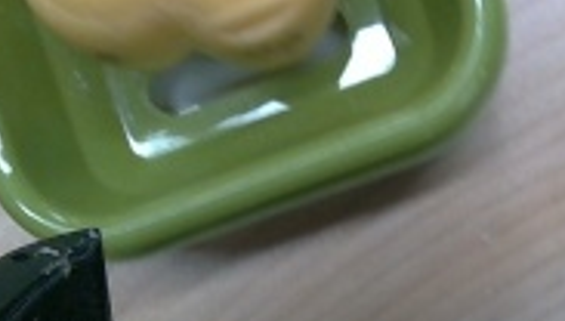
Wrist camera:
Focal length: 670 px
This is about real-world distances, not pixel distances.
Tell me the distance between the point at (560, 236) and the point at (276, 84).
Close to 6.8 cm.
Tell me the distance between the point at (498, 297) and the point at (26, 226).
Close to 9.3 cm.
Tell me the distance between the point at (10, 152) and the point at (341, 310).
Close to 7.1 cm.
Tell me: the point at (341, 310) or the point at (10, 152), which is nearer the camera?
The point at (10, 152) is nearer the lens.
